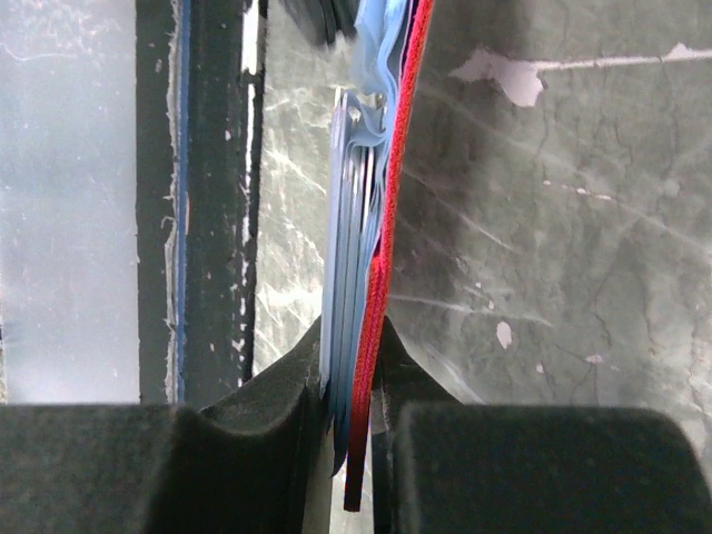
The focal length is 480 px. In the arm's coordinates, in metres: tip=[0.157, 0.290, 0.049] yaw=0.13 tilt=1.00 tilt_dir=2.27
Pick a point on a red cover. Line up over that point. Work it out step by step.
Red cover: pixel (379, 277)
Spot straight below the gripper: (426, 308)
Error right in the image ≈ 0.048 m, after correcting for the viewing angle (in raw pixels, the point is left of the landing spot)
Error up in the image ≈ 0.022 m
Image right, in the arm's axes = (cos(yaw), sin(yaw)) = (cos(0.13), sin(0.13)) = (0.992, 0.130)
Image up, in the arm's axes = (-sin(yaw), cos(yaw)) = (-0.130, 0.992)
Move = error right * image right + error up * image up = 0.048 * (0.992, 0.130) + 0.022 * (-0.130, 0.992) = (0.045, 0.028) m
New position = tip + move = (0.157, 0.290) + (0.045, 0.028) = (0.202, 0.318) m
Distance to move = sqrt(0.045^2 + 0.028^2) = 0.053 m
Already lined up (within 0.02 m)? 0.053 >= 0.02, so no
